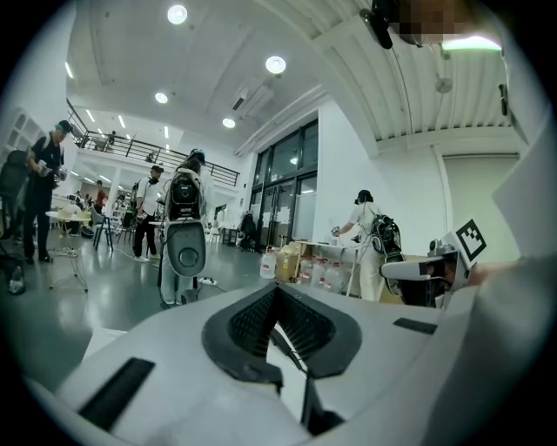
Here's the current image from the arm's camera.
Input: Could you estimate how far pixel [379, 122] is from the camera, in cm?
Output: It's about 149.1 centimeters away.
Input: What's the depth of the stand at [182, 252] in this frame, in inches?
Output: 36.5 inches from the camera.
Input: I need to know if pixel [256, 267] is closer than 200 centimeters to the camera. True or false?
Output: False.
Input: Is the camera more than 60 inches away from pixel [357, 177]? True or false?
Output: True.
